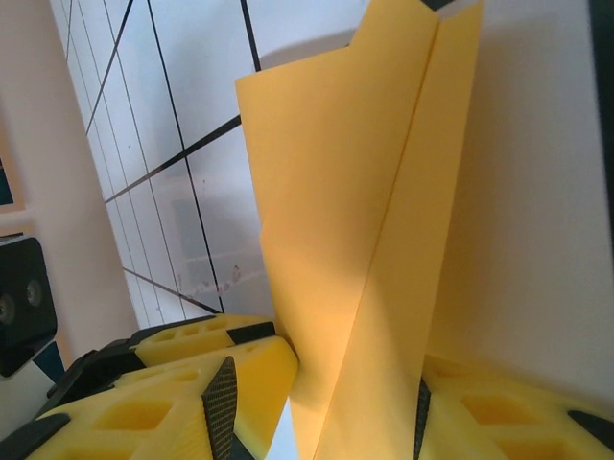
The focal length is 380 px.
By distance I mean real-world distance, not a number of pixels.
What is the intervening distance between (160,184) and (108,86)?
0.139 metres

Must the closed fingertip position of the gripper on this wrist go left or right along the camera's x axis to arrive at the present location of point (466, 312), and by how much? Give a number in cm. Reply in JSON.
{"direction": "right", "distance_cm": 3.5}

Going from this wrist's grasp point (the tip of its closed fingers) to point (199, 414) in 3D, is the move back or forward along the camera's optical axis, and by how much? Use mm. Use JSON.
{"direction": "back", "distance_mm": 22}

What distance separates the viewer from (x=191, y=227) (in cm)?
24.4

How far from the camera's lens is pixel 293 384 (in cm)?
14.9

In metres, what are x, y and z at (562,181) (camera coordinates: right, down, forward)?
(0.044, -0.009, 0.065)

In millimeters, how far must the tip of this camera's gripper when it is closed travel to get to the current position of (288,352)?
54

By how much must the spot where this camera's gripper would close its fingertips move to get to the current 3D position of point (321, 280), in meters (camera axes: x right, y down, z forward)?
(0.003, -0.020, 0.028)

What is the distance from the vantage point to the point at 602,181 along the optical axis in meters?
0.060

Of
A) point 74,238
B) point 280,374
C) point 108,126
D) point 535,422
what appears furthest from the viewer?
point 74,238

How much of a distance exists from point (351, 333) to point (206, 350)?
0.242ft

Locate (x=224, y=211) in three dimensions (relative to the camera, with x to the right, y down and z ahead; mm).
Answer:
(-42, -12, 192)

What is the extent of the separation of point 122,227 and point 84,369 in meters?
0.366

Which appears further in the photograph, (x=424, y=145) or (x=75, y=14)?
(x=75, y=14)

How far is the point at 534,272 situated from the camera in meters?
0.073

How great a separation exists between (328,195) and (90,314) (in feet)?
1.951

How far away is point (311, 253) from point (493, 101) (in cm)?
6.8

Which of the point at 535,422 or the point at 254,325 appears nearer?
the point at 535,422

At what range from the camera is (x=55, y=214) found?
55.4cm

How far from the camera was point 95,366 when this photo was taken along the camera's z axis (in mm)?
155

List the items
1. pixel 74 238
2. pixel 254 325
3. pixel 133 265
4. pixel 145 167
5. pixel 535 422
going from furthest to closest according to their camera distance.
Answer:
1. pixel 74 238
2. pixel 133 265
3. pixel 145 167
4. pixel 254 325
5. pixel 535 422

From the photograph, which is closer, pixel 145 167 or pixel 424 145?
pixel 424 145

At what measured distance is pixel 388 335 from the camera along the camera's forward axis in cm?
9.7

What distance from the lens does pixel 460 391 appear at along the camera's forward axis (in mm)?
69

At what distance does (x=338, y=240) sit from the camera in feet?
0.361

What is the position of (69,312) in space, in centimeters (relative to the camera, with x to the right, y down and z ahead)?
(-35.7, 11.9, 56.5)

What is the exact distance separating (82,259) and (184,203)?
0.424m
